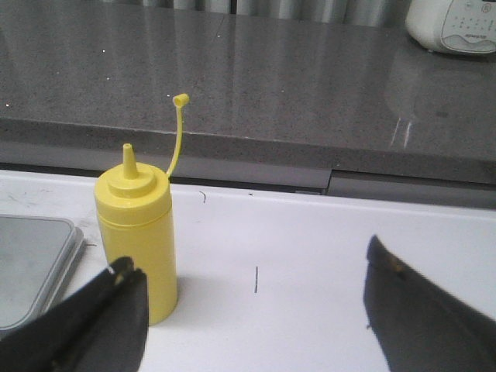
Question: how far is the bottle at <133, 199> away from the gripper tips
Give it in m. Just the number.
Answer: 0.208

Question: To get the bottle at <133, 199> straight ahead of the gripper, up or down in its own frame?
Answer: down

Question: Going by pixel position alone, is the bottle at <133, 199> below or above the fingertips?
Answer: above

